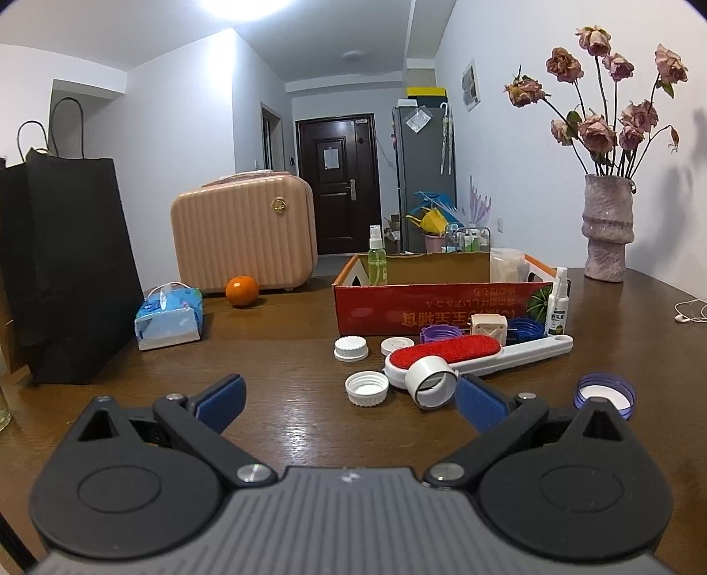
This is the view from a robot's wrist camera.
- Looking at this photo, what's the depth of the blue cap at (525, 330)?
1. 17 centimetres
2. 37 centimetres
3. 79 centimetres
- 2
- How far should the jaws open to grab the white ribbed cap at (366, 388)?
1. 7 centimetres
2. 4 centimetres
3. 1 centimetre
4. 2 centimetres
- 2
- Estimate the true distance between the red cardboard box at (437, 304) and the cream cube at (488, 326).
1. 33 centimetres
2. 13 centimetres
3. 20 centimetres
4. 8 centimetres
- 4
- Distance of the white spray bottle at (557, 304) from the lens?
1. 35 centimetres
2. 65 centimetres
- 1
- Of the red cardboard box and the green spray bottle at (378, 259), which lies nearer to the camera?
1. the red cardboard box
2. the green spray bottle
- 1
